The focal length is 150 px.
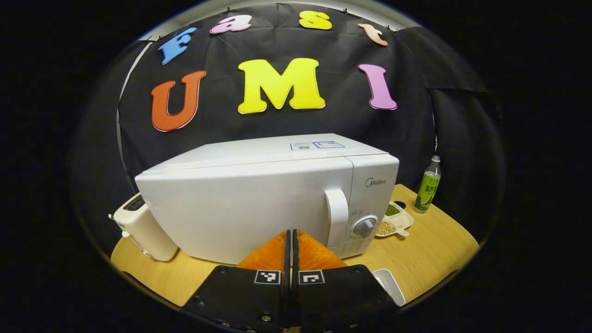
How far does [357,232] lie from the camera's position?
0.185 meters

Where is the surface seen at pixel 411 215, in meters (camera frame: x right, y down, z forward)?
(0.357, 0.163, 0.329)

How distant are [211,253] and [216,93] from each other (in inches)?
22.73

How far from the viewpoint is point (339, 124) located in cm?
53.3

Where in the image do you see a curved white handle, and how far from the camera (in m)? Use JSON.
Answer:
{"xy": [338, 217], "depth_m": 0.139}

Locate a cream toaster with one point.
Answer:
(145, 231)

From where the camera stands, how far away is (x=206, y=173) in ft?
0.455

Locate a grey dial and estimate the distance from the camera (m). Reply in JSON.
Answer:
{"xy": [365, 226], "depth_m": 0.175}

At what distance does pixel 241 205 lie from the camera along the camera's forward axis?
153 millimetres

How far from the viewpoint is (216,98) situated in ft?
1.451

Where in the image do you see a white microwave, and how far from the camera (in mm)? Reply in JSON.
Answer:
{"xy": [259, 199], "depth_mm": 151}

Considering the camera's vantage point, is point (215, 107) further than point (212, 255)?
Yes

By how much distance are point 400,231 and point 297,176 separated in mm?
334

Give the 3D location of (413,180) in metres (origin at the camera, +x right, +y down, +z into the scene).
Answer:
(0.677, 0.072, 0.653)

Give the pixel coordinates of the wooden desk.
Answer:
(430,245)

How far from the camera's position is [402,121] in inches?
21.95

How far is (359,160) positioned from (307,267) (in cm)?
12.8

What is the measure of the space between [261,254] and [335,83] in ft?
2.097

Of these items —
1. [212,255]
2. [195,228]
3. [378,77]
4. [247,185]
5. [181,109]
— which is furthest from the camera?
[378,77]

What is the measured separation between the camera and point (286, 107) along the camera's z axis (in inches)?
19.82

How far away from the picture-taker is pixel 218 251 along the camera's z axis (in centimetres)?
19.3

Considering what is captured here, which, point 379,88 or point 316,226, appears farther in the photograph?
point 379,88
